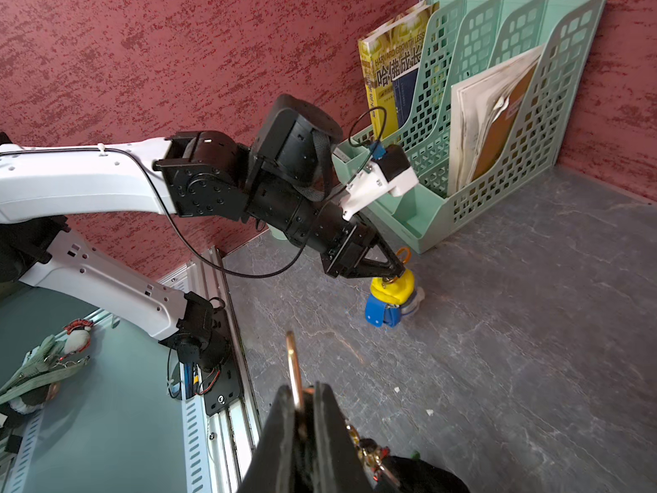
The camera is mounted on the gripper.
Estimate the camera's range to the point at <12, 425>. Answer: roughly 541 mm
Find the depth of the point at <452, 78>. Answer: roughly 576 mm
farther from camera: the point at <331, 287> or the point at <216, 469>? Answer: the point at <331, 287>
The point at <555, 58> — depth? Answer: roughly 442 mm
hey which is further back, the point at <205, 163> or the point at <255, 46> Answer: the point at <255, 46>
